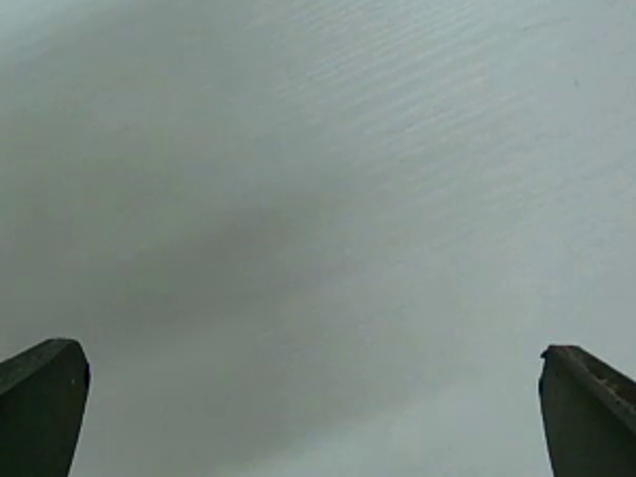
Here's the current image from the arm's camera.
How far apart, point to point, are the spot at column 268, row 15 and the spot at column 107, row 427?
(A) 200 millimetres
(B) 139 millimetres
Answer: (B)
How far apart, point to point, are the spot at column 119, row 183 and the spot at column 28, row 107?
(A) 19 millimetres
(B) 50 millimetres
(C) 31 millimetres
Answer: (C)
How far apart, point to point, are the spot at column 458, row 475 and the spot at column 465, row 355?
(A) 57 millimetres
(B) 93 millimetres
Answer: (A)
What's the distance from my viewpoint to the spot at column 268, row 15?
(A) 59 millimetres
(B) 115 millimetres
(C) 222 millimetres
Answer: (C)
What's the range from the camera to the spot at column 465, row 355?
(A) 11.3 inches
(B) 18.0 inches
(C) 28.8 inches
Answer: (A)
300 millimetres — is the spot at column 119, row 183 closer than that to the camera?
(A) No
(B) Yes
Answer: (B)
